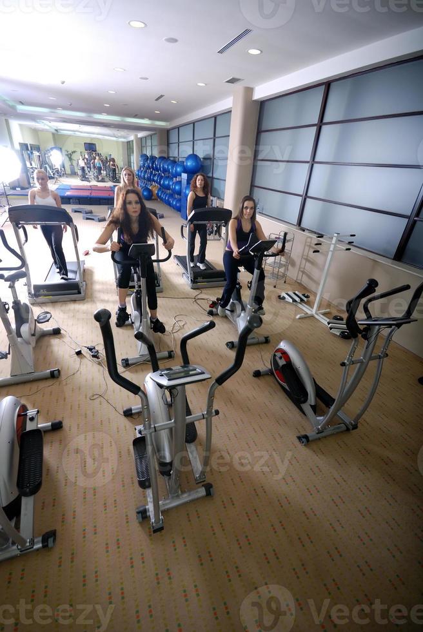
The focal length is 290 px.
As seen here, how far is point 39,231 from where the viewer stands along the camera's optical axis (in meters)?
7.03

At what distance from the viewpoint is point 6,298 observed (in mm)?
3738

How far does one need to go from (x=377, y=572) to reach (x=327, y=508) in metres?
0.32

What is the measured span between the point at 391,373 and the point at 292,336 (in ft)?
3.37

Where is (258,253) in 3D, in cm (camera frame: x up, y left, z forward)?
(56, -42, 255)

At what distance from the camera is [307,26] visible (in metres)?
2.87

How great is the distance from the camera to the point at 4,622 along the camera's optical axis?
1172 millimetres

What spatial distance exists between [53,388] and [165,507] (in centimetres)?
138

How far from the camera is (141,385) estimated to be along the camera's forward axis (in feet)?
7.87

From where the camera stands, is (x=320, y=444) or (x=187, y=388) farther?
(x=187, y=388)

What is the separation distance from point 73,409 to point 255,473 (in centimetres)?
138

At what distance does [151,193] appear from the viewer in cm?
1197

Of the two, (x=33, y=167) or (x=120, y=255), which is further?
(x=33, y=167)

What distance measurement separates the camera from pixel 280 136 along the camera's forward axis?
5230 millimetres

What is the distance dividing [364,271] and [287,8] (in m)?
2.73

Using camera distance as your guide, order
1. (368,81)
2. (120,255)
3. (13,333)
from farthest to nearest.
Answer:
1. (368,81)
2. (120,255)
3. (13,333)

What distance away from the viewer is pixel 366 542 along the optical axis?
60.2 inches

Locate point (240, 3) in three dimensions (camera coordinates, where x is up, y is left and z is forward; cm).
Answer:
(279, -26, 256)

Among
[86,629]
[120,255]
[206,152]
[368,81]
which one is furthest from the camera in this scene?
[206,152]

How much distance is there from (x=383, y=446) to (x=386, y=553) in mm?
719

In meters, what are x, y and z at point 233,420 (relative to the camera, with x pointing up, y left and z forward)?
(-0.79, -0.16, 2.17)

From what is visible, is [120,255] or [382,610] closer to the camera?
[382,610]

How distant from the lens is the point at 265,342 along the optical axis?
314 centimetres
